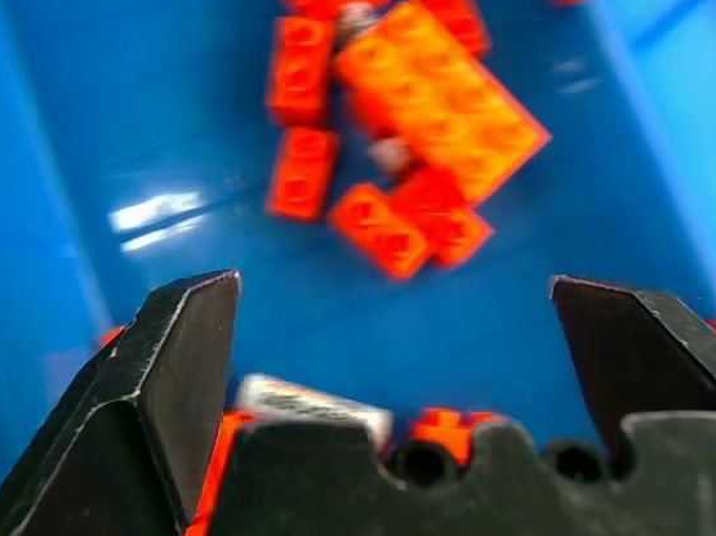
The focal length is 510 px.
point [98, 449] range from camera:
6 centimetres
straight-line distance point [98, 449] to point [39, 17]:
19 centimetres
point [646, 257] range from camera:
18 centimetres
point [483, 233] depth estimate:
17 centimetres
point [191, 206] distance from lens:
18 centimetres
point [36, 182] z distance from camera:
16 centimetres
